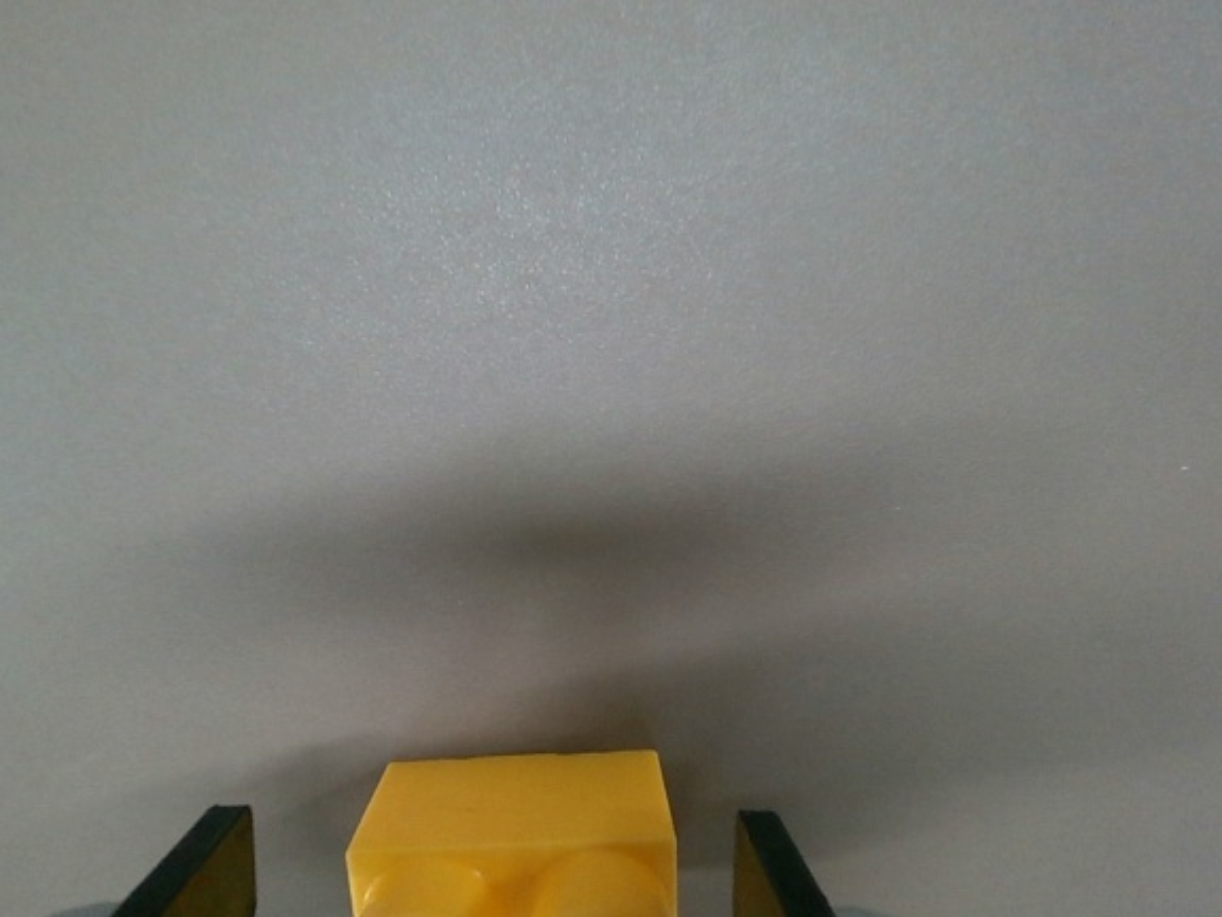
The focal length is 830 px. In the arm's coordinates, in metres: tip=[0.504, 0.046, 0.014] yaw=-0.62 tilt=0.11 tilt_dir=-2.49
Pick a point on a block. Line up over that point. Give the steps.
Block: pixel (514, 881)
Spot straight below the gripper: (498, 829)
Offset right in the picture ~ 0.003 m
Offset up in the picture ~ -0.003 m
Picture right, in the arm's axes = (cos(yaw), sin(yaw)) = (cos(-0.62), sin(-0.62)) = (0.814, -0.581)
Picture up, in the arm's axes = (-sin(yaw), cos(yaw)) = (0.581, 0.814)
Move = offset right * picture right + offset up * picture up = 0.003 * (0.814, -0.581) + (-0.003) * (0.581, 0.814) = (0.001, -0.004) m
New position = tip + move = (0.504, 0.046) + (0.001, -0.004) = (0.505, 0.042) m
Distance to move = sqrt(0.001**2 + (-0.004)**2) = 0.004 m
Lined up already (within 0.02 m)? 0.004 < 0.02, so yes
